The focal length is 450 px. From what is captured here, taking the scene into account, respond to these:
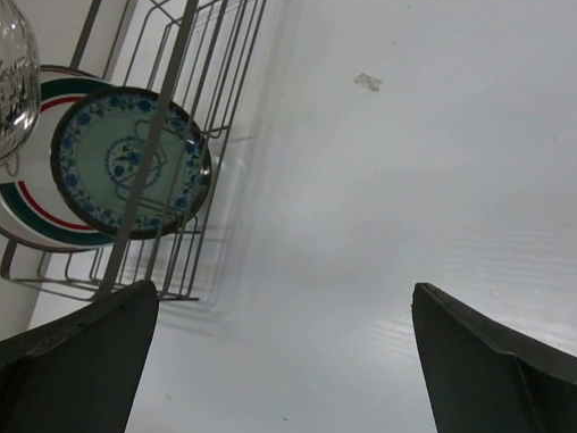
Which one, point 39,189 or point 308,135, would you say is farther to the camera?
point 39,189

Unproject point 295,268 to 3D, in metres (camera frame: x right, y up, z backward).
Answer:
(0.006, -0.042, -0.361)

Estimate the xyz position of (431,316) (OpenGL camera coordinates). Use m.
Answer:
(0.041, -0.029, -0.126)

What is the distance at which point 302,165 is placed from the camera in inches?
15.52

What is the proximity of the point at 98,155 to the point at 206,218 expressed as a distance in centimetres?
11.8

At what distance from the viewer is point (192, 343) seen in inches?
16.36

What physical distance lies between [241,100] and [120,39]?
431mm

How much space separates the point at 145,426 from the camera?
0.422 m

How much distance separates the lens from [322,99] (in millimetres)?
405

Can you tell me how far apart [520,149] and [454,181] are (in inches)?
1.71

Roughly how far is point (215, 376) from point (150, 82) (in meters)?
0.447

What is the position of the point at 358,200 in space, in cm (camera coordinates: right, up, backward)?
(5.4, 1.2, -34.1)

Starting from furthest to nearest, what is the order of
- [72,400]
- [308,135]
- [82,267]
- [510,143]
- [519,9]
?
[82,267], [308,135], [519,9], [510,143], [72,400]

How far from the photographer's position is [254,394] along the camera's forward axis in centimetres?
34.7

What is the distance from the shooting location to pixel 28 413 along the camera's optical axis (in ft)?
0.263

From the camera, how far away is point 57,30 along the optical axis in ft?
2.397

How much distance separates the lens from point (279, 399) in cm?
32.9

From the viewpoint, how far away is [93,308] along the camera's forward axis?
115 mm

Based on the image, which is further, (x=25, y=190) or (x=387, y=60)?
(x=25, y=190)

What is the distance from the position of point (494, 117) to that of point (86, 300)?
0.513 meters

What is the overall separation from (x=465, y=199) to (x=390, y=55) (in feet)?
0.492

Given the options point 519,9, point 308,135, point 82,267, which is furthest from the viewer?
point 82,267

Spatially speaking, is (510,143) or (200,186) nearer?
(510,143)
